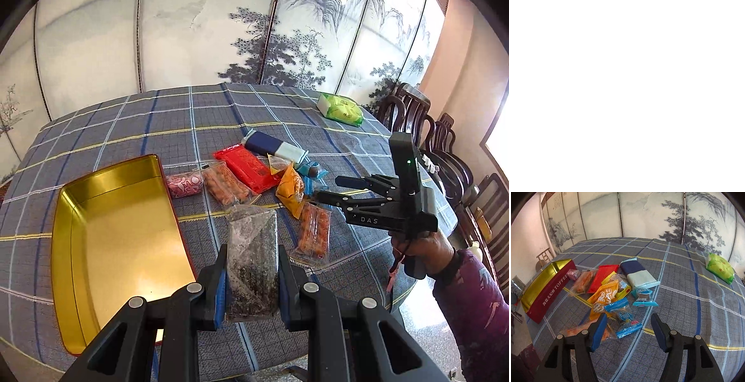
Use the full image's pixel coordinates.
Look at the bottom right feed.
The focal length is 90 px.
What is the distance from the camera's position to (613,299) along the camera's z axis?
0.16m

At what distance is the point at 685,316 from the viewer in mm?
139

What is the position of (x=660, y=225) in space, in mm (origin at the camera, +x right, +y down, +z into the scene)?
(229, -467, 484)

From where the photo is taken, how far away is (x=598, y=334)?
80mm

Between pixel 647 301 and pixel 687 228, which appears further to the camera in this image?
pixel 687 228

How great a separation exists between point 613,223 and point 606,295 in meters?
0.77

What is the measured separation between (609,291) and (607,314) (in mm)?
42

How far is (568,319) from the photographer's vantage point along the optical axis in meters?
0.15

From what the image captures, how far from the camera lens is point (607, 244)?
444mm

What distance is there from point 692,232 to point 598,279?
665 millimetres

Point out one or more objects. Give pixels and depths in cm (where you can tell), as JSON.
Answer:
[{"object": "checked tablecloth", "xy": [686, 308], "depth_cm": 14.9}, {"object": "green bag", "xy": [720, 268]}]

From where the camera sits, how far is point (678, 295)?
173 millimetres

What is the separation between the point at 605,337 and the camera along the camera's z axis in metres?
0.12

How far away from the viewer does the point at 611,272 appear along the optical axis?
0.23 meters

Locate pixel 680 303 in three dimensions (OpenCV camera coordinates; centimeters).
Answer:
(10.5, 2.5, 16.0)

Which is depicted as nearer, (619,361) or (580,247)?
(619,361)

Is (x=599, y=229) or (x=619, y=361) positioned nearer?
(x=619, y=361)

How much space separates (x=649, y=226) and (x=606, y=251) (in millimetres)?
424
